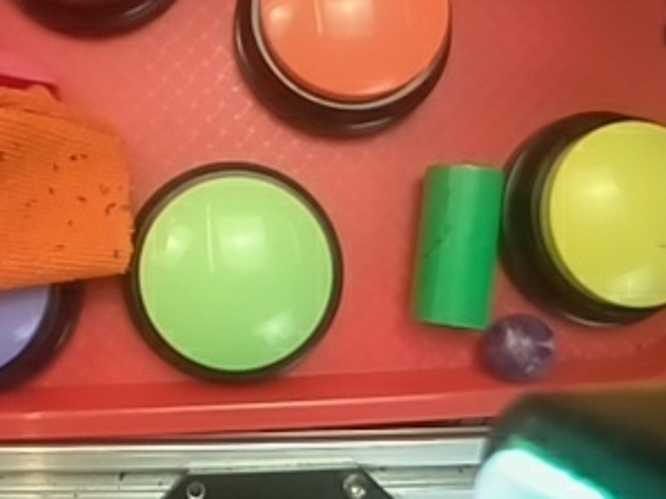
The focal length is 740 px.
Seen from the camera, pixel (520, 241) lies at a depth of 301 millimetres.
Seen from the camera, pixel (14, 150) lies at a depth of 233 millimetres.
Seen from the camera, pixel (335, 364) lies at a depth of 301 millimetres.
